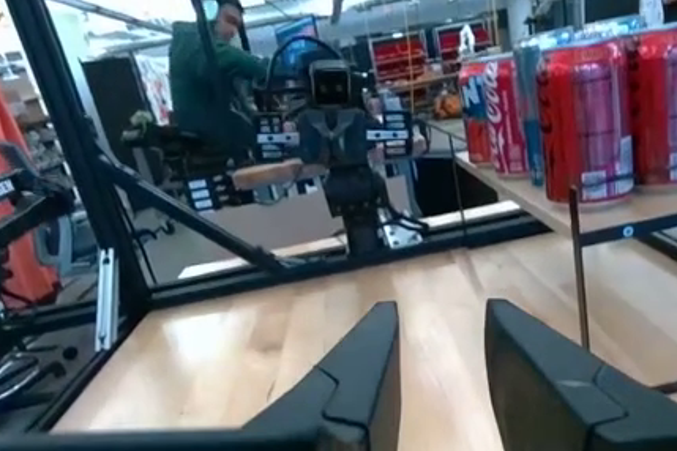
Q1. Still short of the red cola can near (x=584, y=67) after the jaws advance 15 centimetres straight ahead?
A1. yes

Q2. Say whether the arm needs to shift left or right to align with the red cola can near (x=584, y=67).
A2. right

